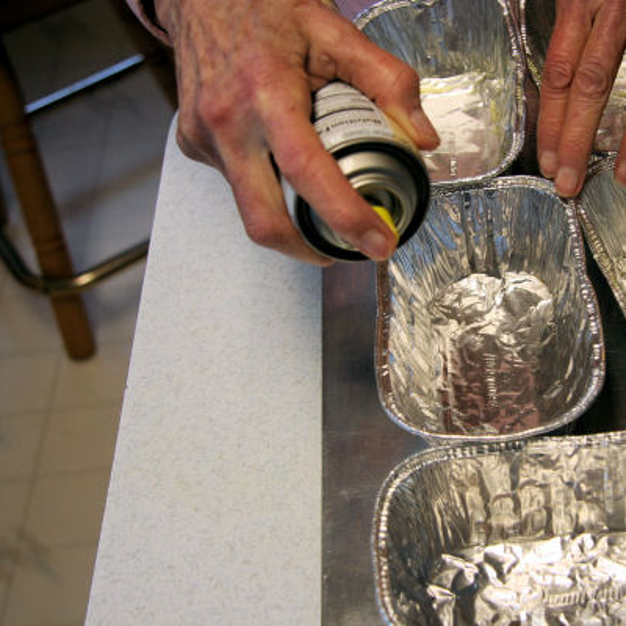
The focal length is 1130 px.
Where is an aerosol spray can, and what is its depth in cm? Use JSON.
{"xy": [363, 169], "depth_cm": 38.9}
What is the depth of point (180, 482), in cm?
49.7
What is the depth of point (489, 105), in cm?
61.7
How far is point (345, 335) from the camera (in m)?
0.521
